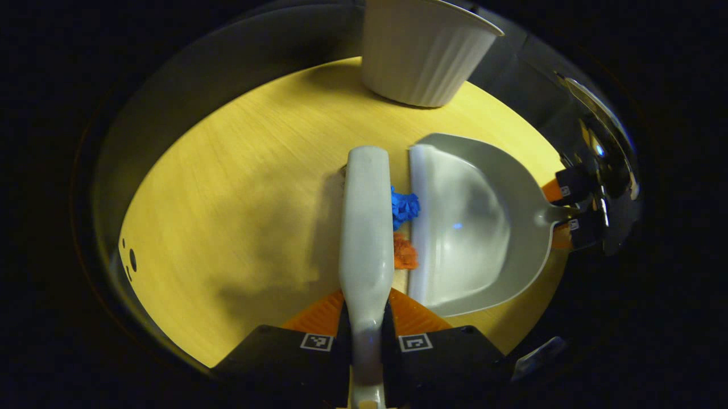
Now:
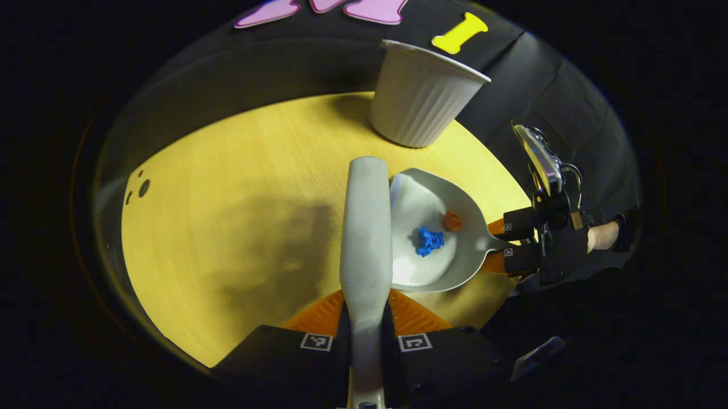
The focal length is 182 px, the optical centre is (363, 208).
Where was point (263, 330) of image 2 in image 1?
on the gripper
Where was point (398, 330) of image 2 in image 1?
on the gripper
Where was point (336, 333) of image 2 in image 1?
on the gripper
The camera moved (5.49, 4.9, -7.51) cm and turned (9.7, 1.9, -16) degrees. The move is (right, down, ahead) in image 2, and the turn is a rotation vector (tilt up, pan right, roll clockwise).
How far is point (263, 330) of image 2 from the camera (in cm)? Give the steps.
Match in image 1: it moves with the camera, so can't triangulate
Estimated depth ~ 6.3 cm
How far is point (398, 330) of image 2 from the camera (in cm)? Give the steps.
Match in image 1: it moves with the camera, so can't triangulate
Estimated depth ~ 8.1 cm
